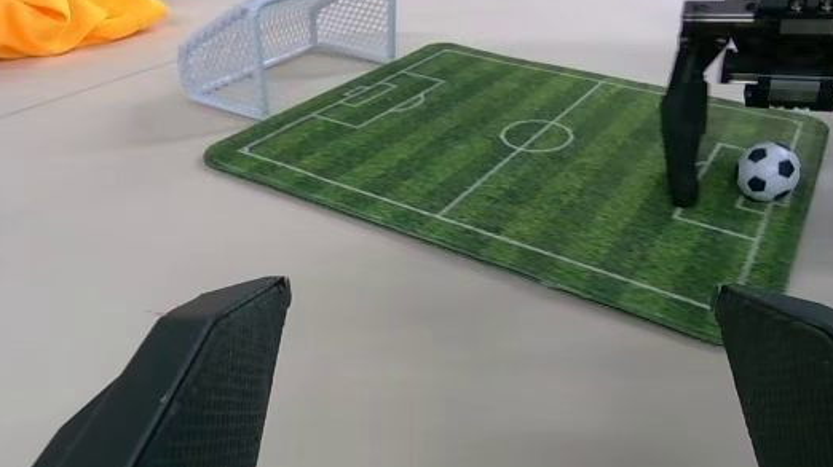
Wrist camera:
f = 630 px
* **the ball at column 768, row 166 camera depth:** 24 centimetres
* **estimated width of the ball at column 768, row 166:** 2 centimetres
